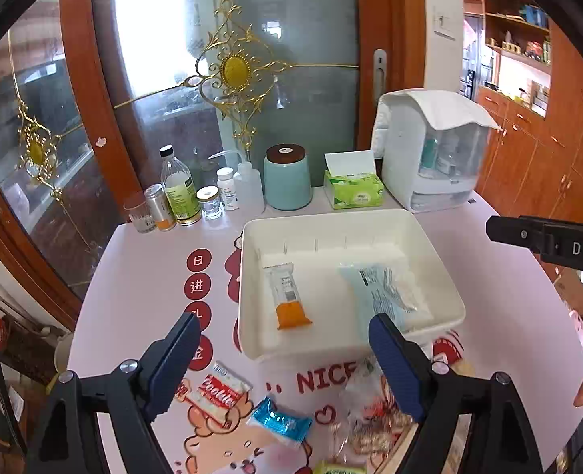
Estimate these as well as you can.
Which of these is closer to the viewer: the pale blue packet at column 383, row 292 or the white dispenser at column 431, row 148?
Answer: the pale blue packet
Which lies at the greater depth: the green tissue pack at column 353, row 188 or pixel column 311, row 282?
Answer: the green tissue pack at column 353, row 188
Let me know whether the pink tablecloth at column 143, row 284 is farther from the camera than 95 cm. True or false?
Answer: false
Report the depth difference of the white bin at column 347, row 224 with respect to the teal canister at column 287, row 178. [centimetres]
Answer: roughly -7.7 cm
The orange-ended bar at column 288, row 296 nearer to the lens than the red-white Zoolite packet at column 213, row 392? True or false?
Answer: false
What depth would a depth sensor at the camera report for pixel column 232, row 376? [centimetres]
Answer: roughly 29.4 cm
